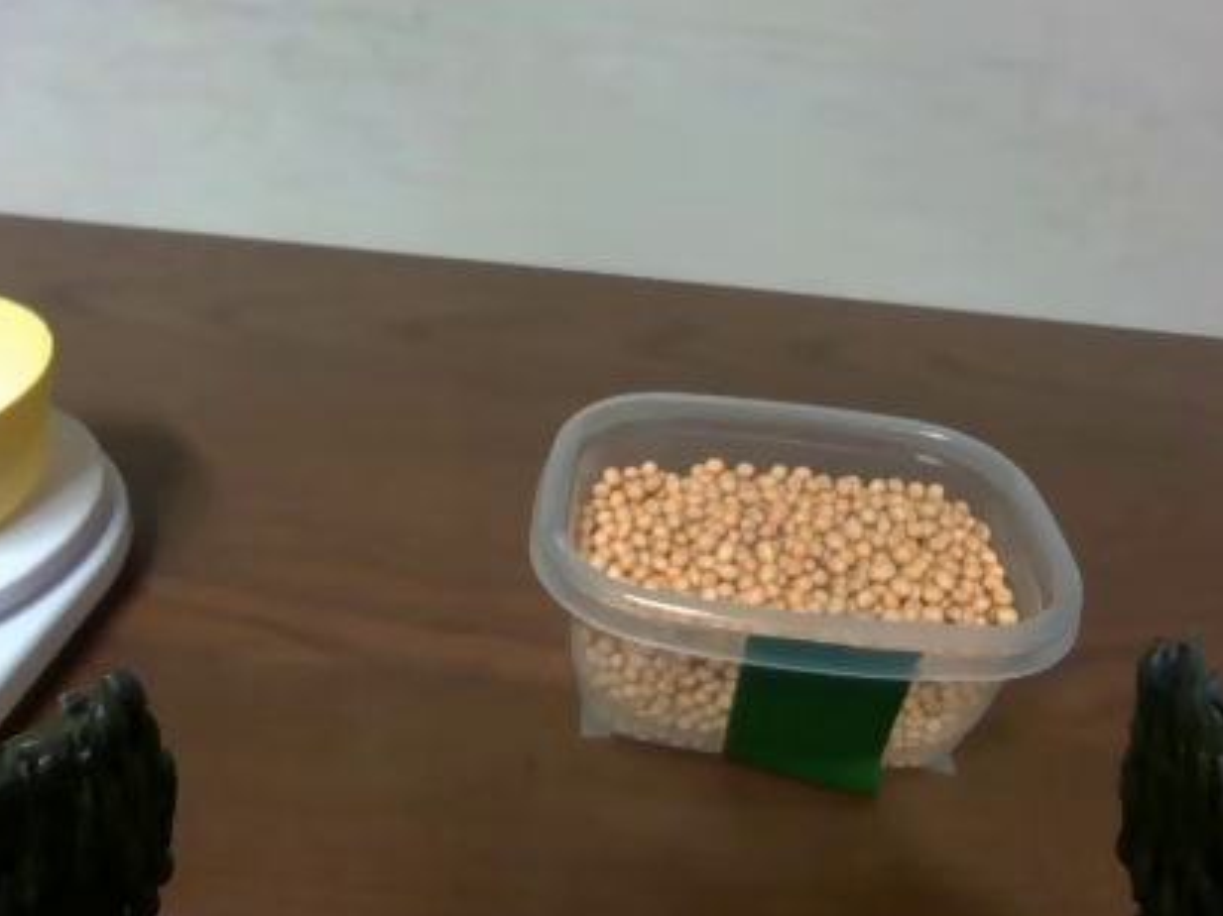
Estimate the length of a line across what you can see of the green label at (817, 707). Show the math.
Actual size: about 4.7 cm
Endpoints: (737, 687), (893, 726)
Size in pixels = sqrt((893 - 737)^2 + (726 - 687)^2) = 161 px
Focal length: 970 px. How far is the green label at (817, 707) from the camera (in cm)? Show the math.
Distance from the camera = focal length * actual size / size in pixels = 970 * 4.7 / 161 = 28.3 cm
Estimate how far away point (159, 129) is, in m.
0.579
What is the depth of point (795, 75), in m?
0.562
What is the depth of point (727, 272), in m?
0.625
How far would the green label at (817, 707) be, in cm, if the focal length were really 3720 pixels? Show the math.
Distance from the camera = focal length * actual size / size in pixels = 3720 * 4.7 / 161 = 108.6 cm
